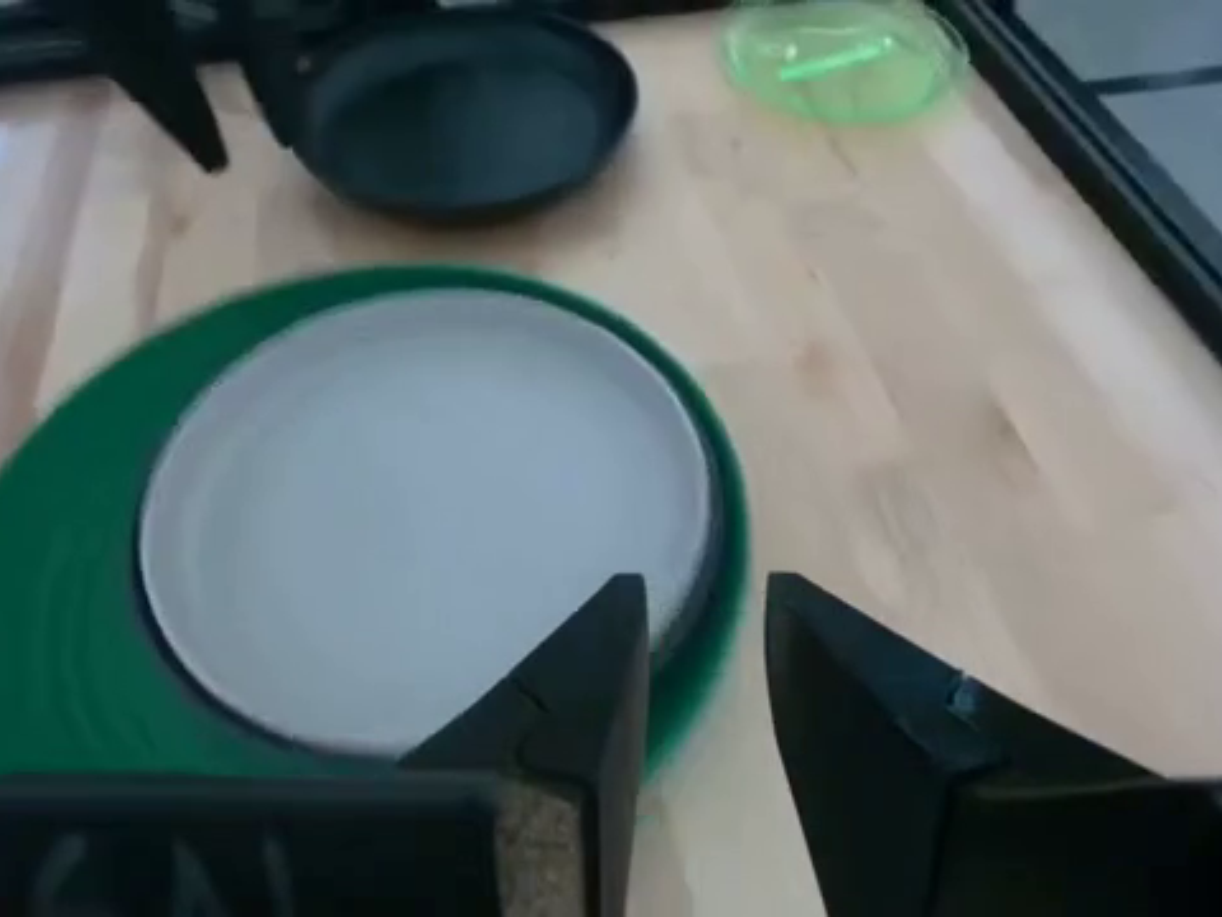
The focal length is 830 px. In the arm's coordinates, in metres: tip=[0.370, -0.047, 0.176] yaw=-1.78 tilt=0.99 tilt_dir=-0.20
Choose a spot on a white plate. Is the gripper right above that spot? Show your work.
White plate: at (434, 462)
Going straight down, the gripper lands at: (668, 869)
Error right in the image ≈ -0.083 m
Error up in the image ≈ 0.130 m
Image right, in the arm's axes = (cos(yaw), sin(yaw)) = (cos(-1.78), sin(-1.78)) = (-0.208, -0.978)
Image up, in the arm's axes = (-sin(yaw), cos(yaw)) = (0.978, -0.208)
Move = error right × image right + error up × image up = -0.083 × (-0.208, -0.978) + 0.130 × (0.978, -0.208) = (0.144, 0.054) m
Goal = tip + move = (0.370, -0.047) + (0.144, 0.054) = (0.514, 0.007) m
Distance to move = √(0.144² + 0.054²) = 0.154 m
Lined up (within 0.02 m)? 0.154 ≥ 0.02, so no
